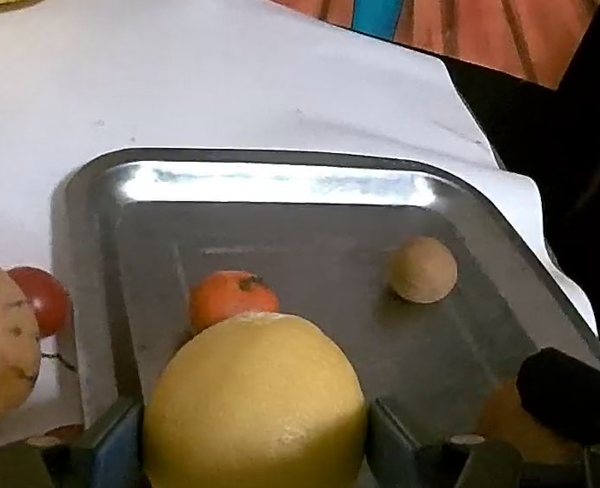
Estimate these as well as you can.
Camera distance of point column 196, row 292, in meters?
It's 0.211 m away.
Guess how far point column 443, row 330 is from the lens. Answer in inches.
The camera is 10.0 in from point column 443, row 330.
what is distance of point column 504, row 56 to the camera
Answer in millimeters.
About 878 mm.
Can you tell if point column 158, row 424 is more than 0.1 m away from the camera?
Yes.
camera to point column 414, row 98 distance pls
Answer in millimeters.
Around 459 mm.
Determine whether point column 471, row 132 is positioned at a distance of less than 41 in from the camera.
Yes.
